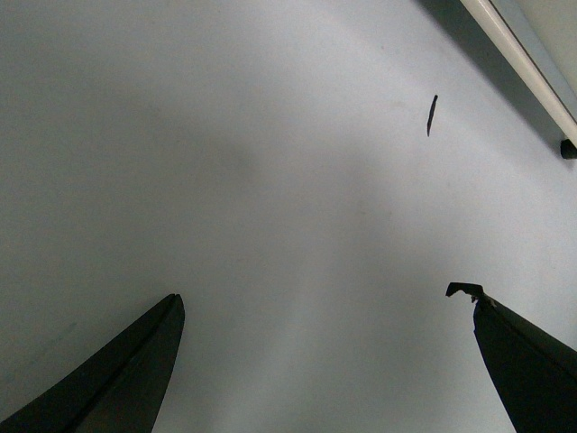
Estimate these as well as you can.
So which is further, the point at (62, 226) or the point at (393, 214)? Format: JSON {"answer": "point at (393, 214)"}
How far off is the point at (457, 154) from whoever took this picture? Measure in metres. Format: JSON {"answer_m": 0.20}
Depth of the point at (149, 162) from the viewer? Measure in metres. Format: JSON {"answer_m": 0.10}
Camera distance of the point at (255, 215)? Measure in metres. Format: JSON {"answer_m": 0.12}
